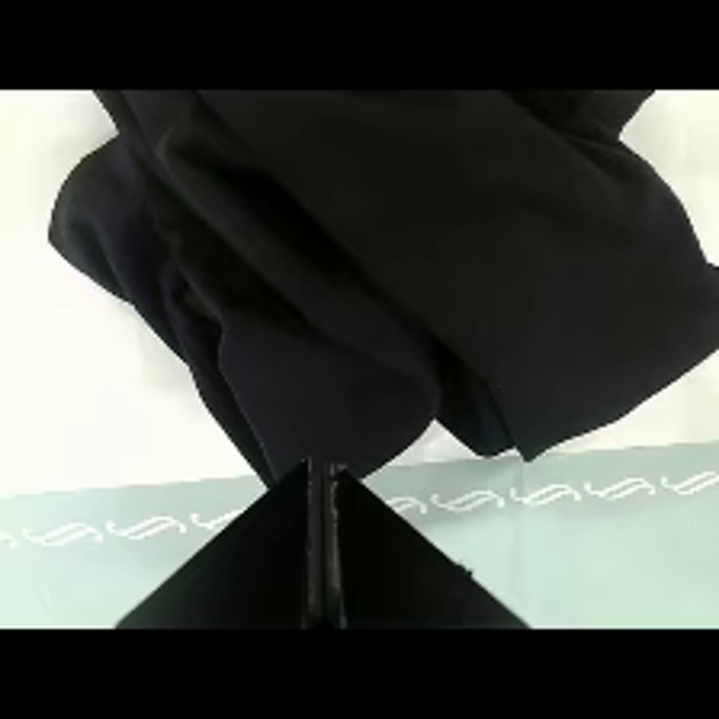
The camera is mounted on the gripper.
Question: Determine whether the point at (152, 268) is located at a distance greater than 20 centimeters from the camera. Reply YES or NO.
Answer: YES

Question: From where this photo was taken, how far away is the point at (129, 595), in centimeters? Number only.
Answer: 32.9

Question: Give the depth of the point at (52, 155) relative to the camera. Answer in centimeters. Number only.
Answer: 30.7

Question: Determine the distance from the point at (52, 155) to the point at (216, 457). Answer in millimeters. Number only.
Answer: 139

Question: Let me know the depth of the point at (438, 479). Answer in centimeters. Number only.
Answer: 33.8

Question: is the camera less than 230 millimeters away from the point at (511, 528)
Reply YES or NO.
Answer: NO

